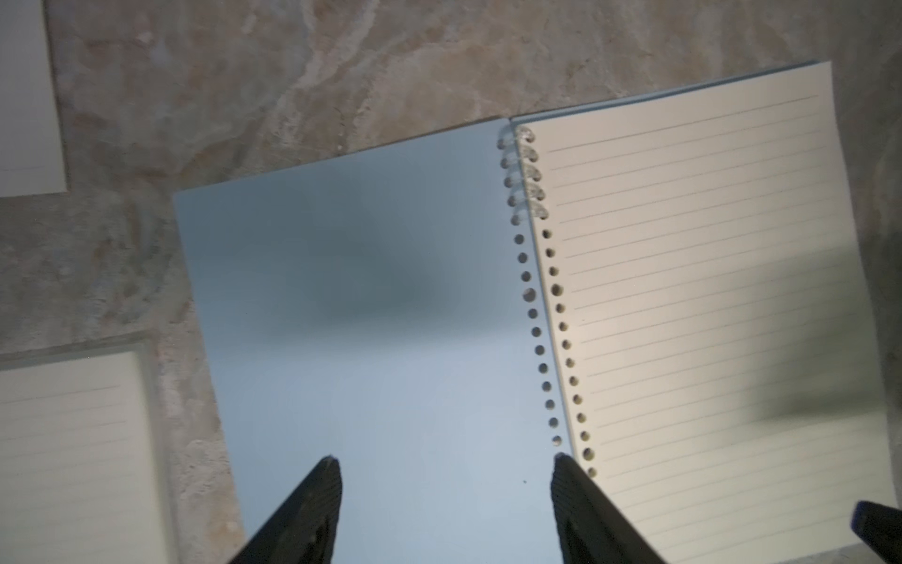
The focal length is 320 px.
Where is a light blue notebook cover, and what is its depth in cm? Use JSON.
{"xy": [358, 285], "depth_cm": 17.2}
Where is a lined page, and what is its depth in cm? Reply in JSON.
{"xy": [706, 290], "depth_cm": 17.5}
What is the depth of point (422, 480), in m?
0.174
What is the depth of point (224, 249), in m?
0.170
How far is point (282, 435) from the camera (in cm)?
17.2
